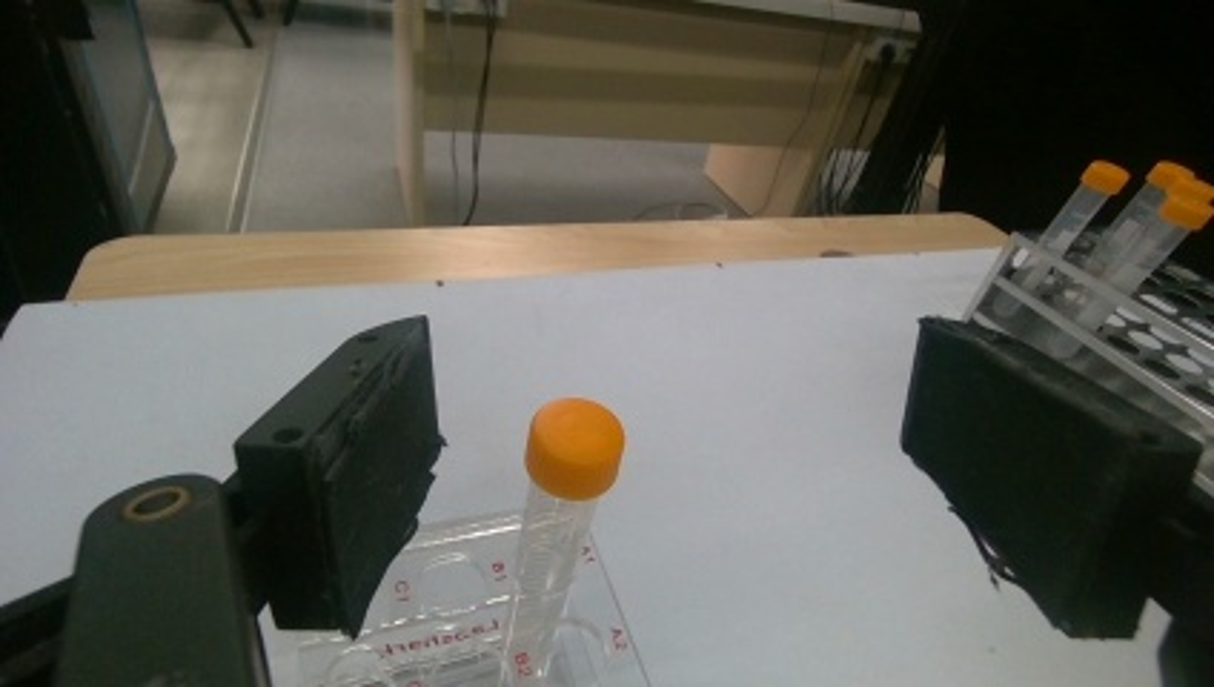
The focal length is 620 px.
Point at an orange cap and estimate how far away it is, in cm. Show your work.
Location: (574, 439)
Opposite edges: (575, 399), (575, 499)
Span in the image = 499 − 399 = 100 px
Physical span ≈ 2.2 cm
Distance = focal length × physical span / span in the image = 620 × 2.2 / 100 = 13.6 cm
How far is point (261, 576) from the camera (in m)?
0.065
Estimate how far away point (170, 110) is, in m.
2.130
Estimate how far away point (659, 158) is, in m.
2.501
